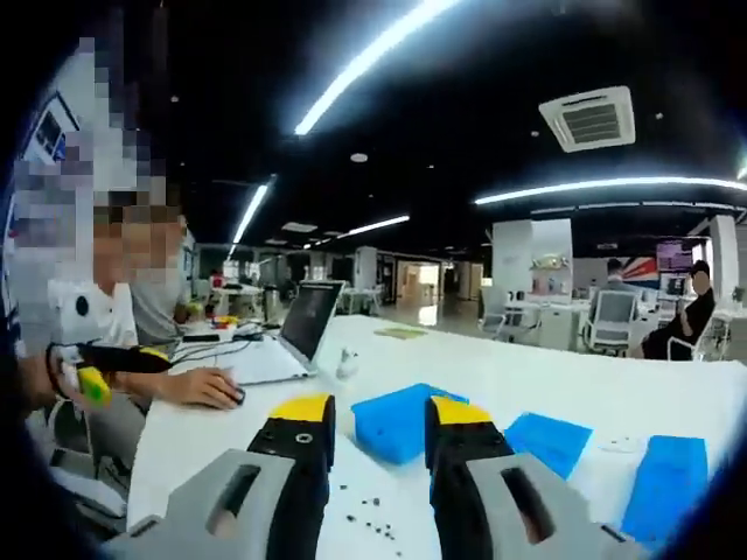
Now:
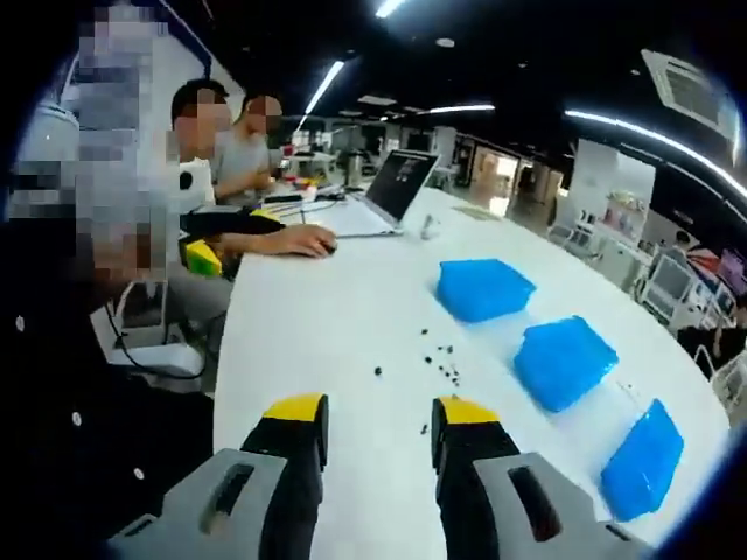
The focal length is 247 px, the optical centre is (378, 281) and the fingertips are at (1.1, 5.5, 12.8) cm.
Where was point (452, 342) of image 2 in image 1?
[378, 493]
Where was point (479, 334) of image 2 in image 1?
[410, 474]
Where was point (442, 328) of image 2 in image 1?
[365, 479]
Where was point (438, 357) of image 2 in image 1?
[363, 513]
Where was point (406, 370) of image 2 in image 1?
[324, 534]
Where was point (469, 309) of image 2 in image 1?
[395, 450]
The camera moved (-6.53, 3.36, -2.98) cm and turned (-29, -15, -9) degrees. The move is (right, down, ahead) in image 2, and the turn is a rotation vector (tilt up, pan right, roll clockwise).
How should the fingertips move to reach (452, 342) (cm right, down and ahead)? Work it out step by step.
In image 1: (378, 493)
Lens distortion: too large to triangulate
Depth ~ 32.9 cm
Right of the camera ~ 10.3 cm
Down from the camera ~ 8.6 cm
From the fingertips = (right, down, depth) - fingertips = (10.3, 8.6, 32.9) - (1.1, 5.5, 12.8) = (9.2, 3.1, 20.1) cm
Between the fingers? no
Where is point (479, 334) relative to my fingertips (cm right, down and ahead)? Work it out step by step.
In image 1: (410, 474)
Lens distortion: too large to triangulate
Depth ~ 35.0 cm
Right of the camera ~ 15.3 cm
Down from the camera ~ 8.1 cm
From the fingertips = (right, down, depth) - fingertips = (15.3, 8.1, 35.0) - (1.1, 5.5, 12.8) = (14.2, 2.6, 22.2) cm
Between the fingers? no
